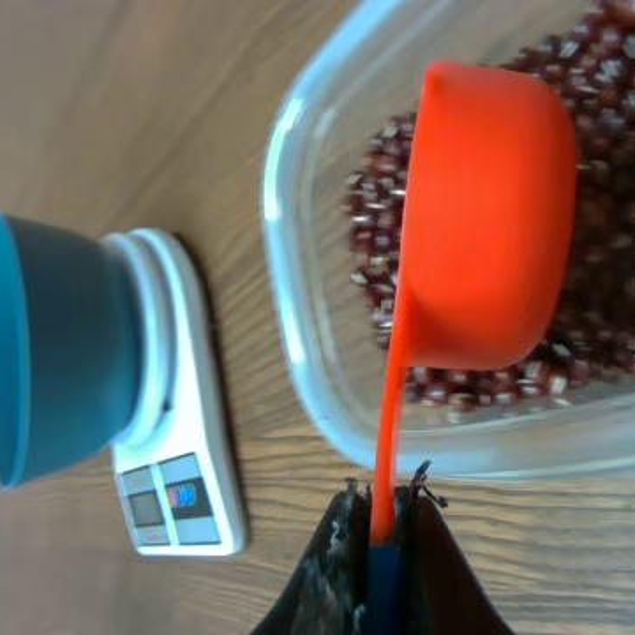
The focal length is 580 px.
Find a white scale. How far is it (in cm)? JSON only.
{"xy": [171, 459], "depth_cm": 35.8}
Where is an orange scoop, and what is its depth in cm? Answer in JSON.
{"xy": [494, 159], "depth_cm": 9.9}
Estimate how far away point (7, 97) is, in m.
0.56
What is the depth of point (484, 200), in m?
0.10
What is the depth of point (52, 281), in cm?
30.3
